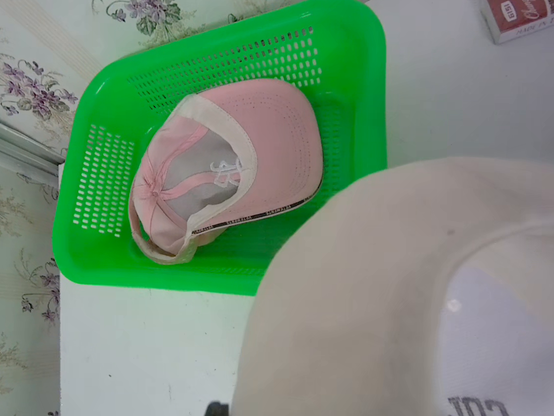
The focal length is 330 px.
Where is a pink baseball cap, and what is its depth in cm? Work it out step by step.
Position in the image: (230, 165)
Edges: (129, 207), (314, 116)
Apparent size = sqrt((314 - 129)**2 + (207 - 116)**2) = 206 px
Real size ~ 25.4 cm
Depth = focal length * real size / apparent size = 330 * 25.4 / 206 = 40.7 cm
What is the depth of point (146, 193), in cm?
43.0
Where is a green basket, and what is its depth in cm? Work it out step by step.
Position in the image: (316, 44)
Edges: (218, 28), (220, 292)
Apparent size = sqrt((220 - 218)**2 + (292 - 28)**2) = 264 px
Real size ~ 26.6 cm
Depth = focal length * real size / apparent size = 330 * 26.6 / 264 = 33.2 cm
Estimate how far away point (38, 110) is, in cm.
52.5
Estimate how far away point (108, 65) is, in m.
0.471
